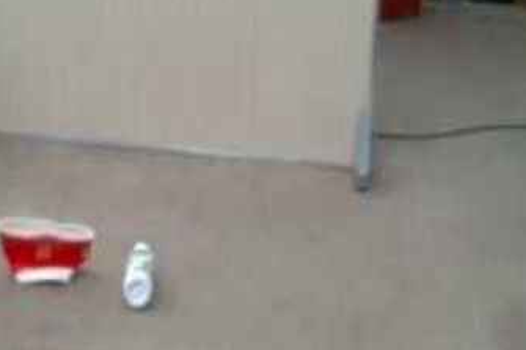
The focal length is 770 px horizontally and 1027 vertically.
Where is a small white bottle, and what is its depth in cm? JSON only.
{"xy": [142, 261], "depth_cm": 126.8}
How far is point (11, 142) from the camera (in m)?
1.909
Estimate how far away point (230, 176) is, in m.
1.787
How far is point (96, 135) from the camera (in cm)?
193.5
